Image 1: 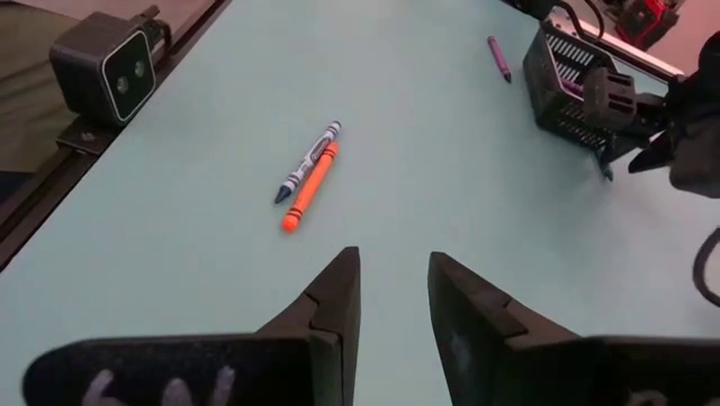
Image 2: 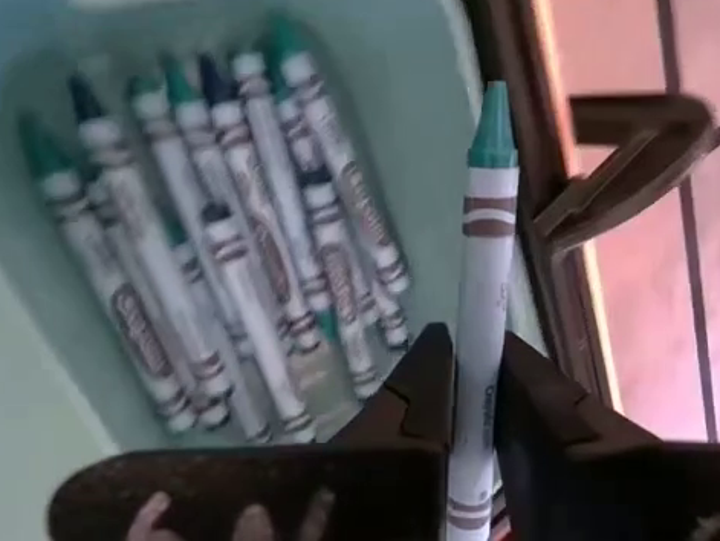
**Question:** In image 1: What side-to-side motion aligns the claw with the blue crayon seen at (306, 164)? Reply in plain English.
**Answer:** I need to move sideways to line up with the blue crayon seen at (306, 164), and the move is 5.2 centimetres to the left.

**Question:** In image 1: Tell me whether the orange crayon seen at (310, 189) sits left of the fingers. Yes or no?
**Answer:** Yes.

